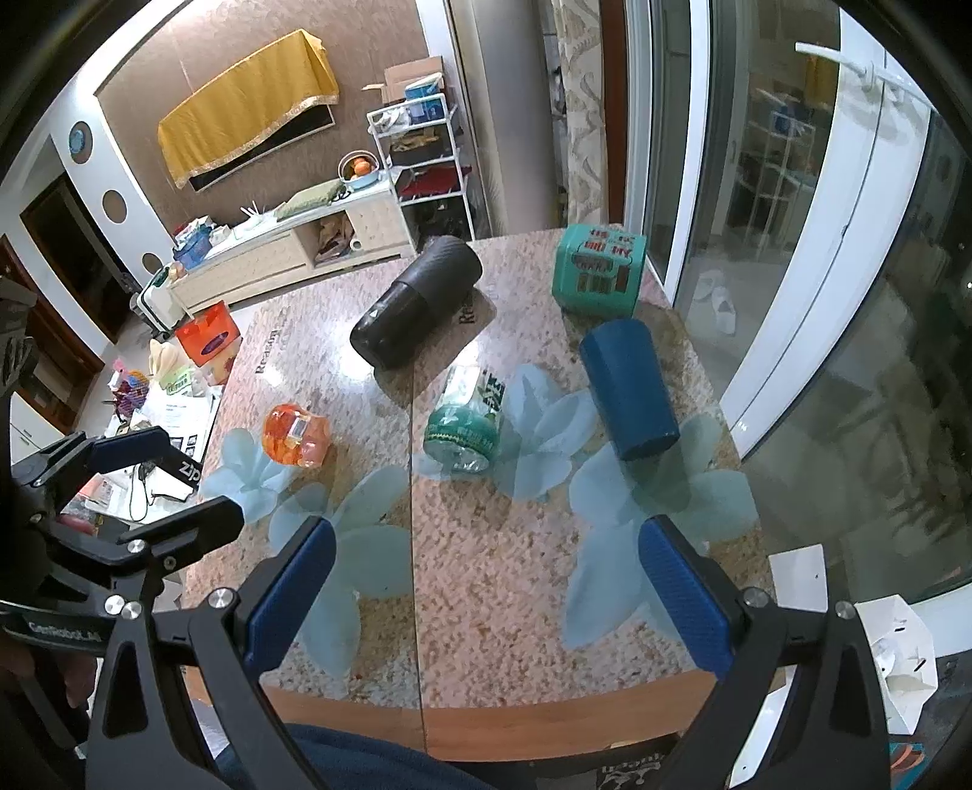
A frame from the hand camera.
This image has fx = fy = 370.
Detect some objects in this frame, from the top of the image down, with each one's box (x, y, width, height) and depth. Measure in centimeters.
- green cushion: [275, 178, 67, 42]; 148.6 cm
- green tin box: [552, 224, 94, 94]; 35.0 cm
- black tumbler: [350, 236, 132, 134]; 38.5 cm
- white slipper: [693, 269, 32, 32]; 143.7 cm
- white slipper: [711, 286, 25, 49]; 131.8 cm
- orange bag: [175, 301, 66, 65]; 76.6 cm
- blue cylindrical cup: [579, 318, 100, 143]; 30.1 cm
- orange plastic bottle: [262, 403, 69, 64]; 33.4 cm

